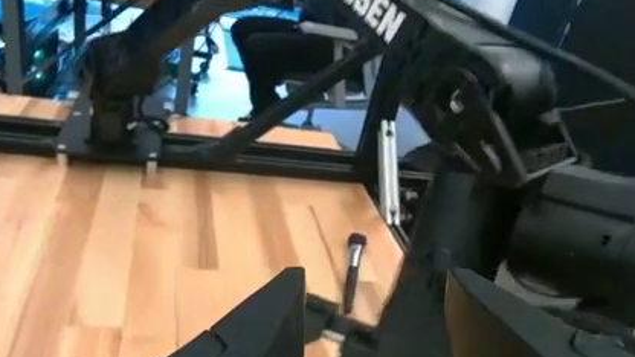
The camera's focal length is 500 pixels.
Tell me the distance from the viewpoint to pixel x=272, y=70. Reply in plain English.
Looking through the camera, pixel x=272, y=70 is about 2100 mm away.
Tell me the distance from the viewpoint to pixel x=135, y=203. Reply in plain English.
Looking through the camera, pixel x=135, y=203 is about 591 mm away.
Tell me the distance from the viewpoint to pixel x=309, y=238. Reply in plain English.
Looking through the camera, pixel x=309, y=238 is about 604 mm away.
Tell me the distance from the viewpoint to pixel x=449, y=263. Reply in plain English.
Looking through the camera, pixel x=449, y=263 is about 265 mm away.
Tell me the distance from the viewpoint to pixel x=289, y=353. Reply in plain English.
Looking through the camera, pixel x=289, y=353 is about 83 mm away.
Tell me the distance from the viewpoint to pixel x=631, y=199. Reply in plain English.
Looking through the camera, pixel x=631, y=199 is about 230 mm away.
